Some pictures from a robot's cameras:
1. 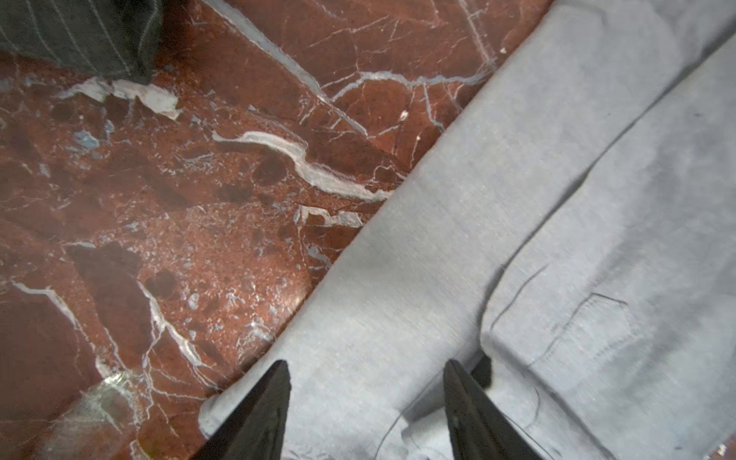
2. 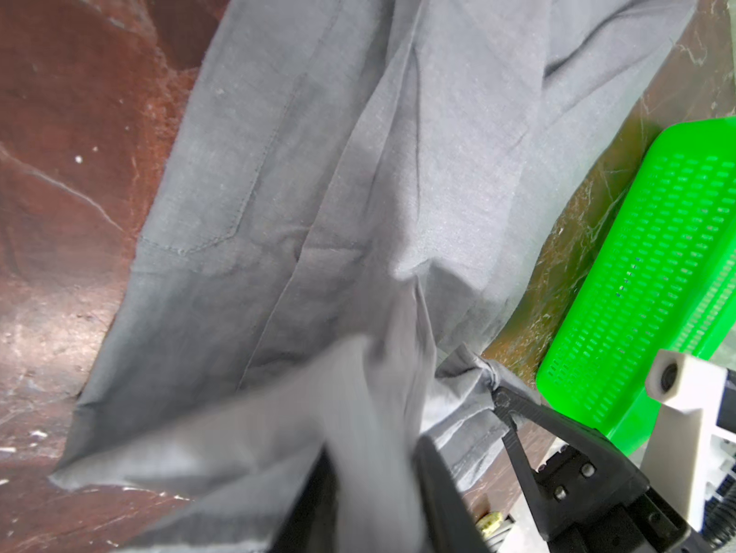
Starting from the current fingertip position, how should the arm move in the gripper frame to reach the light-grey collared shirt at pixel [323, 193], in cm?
left: 2.6, up: 5.4, forward: 9.0
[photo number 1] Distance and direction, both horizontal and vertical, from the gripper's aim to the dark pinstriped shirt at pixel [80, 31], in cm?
left: 10.1, up: 10.5
